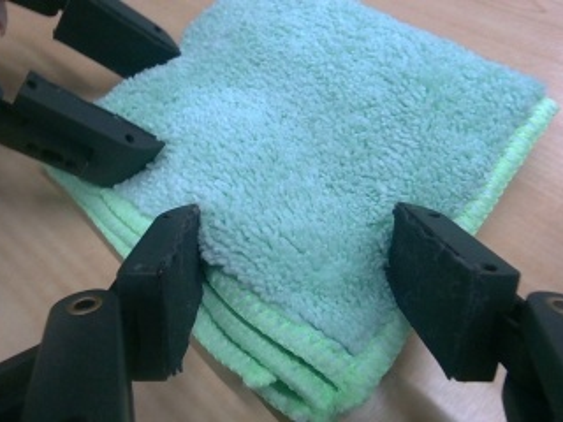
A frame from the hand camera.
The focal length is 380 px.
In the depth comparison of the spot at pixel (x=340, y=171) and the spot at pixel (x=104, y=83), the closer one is the spot at pixel (x=340, y=171).
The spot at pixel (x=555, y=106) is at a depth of 11.8 cm.
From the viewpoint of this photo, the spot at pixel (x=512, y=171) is 10.5 cm away.
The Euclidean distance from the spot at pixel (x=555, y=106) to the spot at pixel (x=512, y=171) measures 3.2 cm.
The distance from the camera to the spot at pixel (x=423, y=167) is 10.1 cm.
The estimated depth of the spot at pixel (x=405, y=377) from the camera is 9.9 cm.
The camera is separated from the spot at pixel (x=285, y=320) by 8.2 cm.
